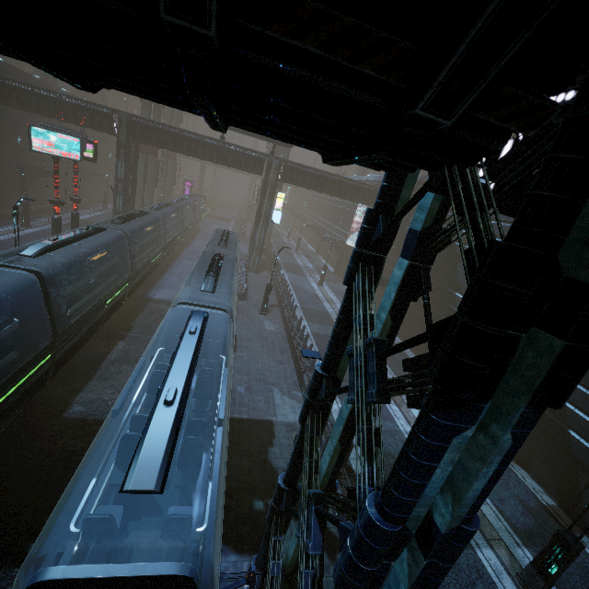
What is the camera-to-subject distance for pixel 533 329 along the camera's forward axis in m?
2.76

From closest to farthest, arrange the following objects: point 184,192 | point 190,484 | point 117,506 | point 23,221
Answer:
point 117,506
point 190,484
point 23,221
point 184,192

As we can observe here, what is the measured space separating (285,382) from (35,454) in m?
10.4

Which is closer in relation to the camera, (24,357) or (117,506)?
(117,506)

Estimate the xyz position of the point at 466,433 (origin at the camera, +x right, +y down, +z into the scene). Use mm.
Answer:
(1592, 1285, 2732)

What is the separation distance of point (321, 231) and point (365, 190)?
70.4 ft

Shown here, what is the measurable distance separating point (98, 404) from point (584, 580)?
1936 centimetres

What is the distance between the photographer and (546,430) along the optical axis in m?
13.7

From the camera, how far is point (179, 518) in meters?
4.85

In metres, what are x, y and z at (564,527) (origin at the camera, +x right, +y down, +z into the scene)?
(10.83, 9.36, 11.81)

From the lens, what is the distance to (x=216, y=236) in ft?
85.4

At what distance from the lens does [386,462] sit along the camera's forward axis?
12609 millimetres

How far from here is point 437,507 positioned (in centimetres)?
342

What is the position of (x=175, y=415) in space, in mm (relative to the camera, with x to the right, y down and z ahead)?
(-2243, 2278, 5543)

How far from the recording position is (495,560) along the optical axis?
9.88m

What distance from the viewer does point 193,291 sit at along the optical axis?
1359 centimetres

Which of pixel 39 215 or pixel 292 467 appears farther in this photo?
pixel 39 215

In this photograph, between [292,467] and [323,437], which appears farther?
[323,437]

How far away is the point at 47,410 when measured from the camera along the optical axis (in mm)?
12039

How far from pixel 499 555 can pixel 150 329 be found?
66.1 feet

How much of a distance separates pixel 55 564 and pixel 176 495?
5.37 meters

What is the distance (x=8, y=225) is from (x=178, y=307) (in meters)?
29.1

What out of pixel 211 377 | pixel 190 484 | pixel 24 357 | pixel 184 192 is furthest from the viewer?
pixel 184 192
